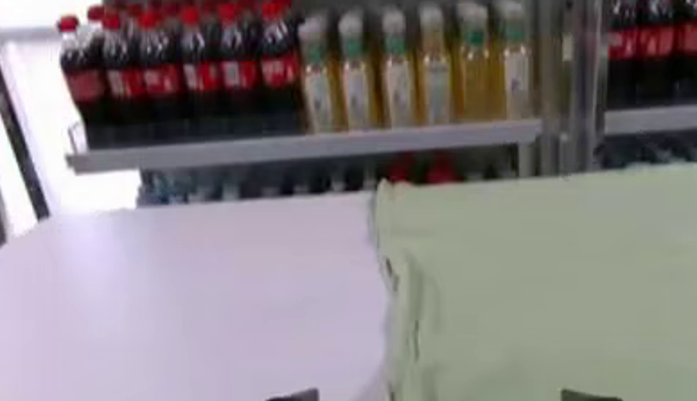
[request] how far the shirt near (694, 297) from the spot at pixel (135, 329)
A rough figure will do.
[reply] approx. 0.38 metres
[request] Which is nearest the camera out of the spot at pixel (629, 31) and the shirt near (694, 297)?
[reply] the shirt near (694, 297)
[request] Is the distance from the camera to the spot at pixel (604, 8) greater than the distance to the spot at pixel (149, 193)?
[reply] no
